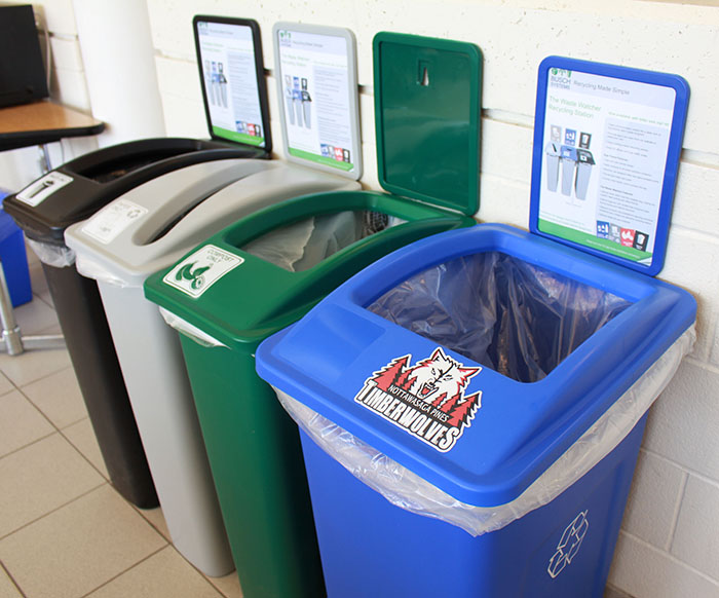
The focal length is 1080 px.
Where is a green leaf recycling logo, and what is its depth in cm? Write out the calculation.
Location: (201, 269)
Edges: (165, 284), (239, 256)
Size in pixels = √((239 - 165)² + (284 - 256)²) = 79 px
True size ≈ 12.1 cm
Distance = focal length · true size / size in pixels = 1080 · 12.1 / 79 = 165.4 cm
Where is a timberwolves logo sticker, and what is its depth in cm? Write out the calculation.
Location: (424, 398)
Edges: (365, 384), (477, 409)
Size in pixels = √((477 - 365)² + (409 - 384)²) = 115 px
True size ≈ 14.4 cm
Distance = focal length · true size / size in pixels = 1080 · 14.4 / 115 = 135.2 cm
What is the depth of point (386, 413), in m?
1.350
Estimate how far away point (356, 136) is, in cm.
193.8
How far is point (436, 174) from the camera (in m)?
1.833
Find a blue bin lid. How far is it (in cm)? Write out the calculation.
Location: (491, 400)
Edges: (272, 384), (688, 326)
Size in pixels = √((688 - 272)² + (384 - 326)²) = 420 px
True size ≈ 54.2 cm
Distance = focal length · true size / size in pixels = 1080 · 54.2 / 420 = 139.4 cm
